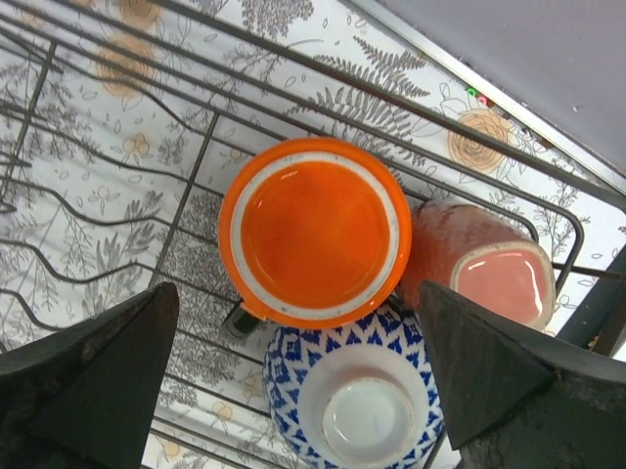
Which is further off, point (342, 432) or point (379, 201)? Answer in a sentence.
Comparing point (342, 432) with point (379, 201), the object at greater depth is point (342, 432).

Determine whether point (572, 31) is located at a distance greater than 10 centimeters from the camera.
yes

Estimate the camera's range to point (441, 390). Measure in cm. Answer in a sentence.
The photo places point (441, 390) at a depth of 12.6 centimeters.

